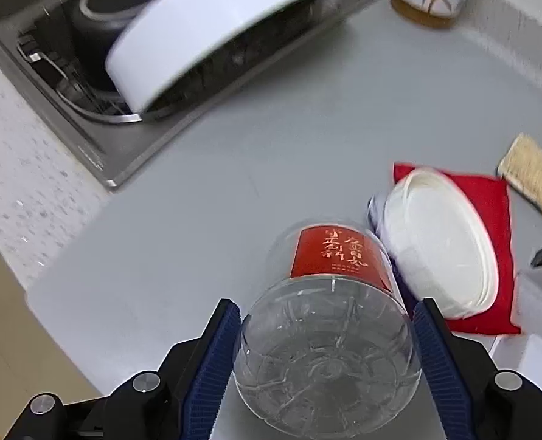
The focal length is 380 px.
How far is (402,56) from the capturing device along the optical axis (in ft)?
1.11

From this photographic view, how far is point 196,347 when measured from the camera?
92 mm

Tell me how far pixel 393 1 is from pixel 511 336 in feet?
1.25

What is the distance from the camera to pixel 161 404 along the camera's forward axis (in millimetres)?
73

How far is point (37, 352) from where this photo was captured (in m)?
0.94

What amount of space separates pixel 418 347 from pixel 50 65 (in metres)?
0.41

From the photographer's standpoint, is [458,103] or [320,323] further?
[458,103]

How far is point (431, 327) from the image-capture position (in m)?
0.09

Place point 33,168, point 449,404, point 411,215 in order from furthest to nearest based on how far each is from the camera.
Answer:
point 33,168, point 411,215, point 449,404

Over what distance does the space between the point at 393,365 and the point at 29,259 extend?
0.24 metres

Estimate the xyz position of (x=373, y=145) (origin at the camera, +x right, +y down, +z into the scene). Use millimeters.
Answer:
(79, -59, 281)

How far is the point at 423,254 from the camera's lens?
0.20 m

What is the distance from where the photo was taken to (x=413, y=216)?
21.7cm

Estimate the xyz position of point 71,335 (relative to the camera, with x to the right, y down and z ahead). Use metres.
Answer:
(-0.127, 0.070, 0.202)

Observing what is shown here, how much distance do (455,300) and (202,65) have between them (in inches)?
10.75

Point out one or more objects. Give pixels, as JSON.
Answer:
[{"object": "clear plastic bottle", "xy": [323, 352]}]

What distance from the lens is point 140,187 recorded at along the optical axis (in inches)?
9.89

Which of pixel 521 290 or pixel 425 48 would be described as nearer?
pixel 521 290
